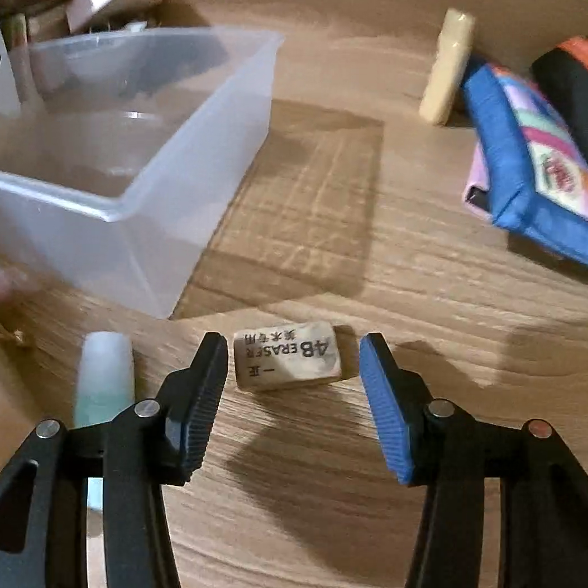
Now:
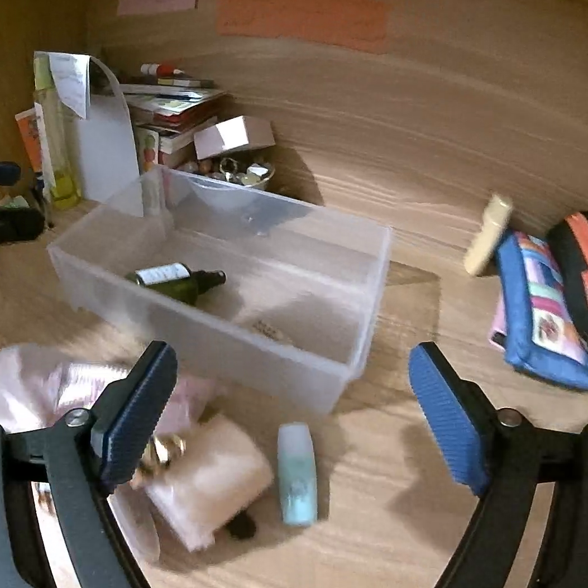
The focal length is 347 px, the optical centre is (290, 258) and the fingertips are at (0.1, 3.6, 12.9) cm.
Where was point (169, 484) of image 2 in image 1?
out of view
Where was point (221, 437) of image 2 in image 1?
out of view
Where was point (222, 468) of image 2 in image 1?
out of view
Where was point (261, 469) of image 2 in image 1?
out of view
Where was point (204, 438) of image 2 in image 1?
out of view
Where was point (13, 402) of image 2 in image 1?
out of view
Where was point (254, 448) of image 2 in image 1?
out of view
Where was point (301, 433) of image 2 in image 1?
[110, 349]
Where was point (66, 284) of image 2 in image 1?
out of view
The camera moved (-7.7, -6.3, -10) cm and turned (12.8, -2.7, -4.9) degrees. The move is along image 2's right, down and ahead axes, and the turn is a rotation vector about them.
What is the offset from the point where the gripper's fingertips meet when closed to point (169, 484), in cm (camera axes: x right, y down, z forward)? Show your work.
Match in image 1: out of view, so can't triangulate
Estimated depth: about 13.1 cm
Right of the camera: about -5.7 cm
Down from the camera: about 10.7 cm
Offset = (right, down, depth) - fingertips = (-5.7, 10.7, 13.1) - (0.1, 3.6, 12.9) = (-5.8, 7.1, 0.2) cm
Would the fingertips close on that exact spot? no
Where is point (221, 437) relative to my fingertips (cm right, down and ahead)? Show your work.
Match in image 1: out of view, so can't triangulate
Estimated depth: about 16.5 cm
Right of the camera: about -3.7 cm
Down from the camera: about 9.6 cm
Offset = (right, down, depth) - fingertips = (-3.7, 9.6, 16.5) - (0.1, 3.6, 12.9) = (-3.8, 6.0, 3.6) cm
Would the fingertips close on that exact spot? no
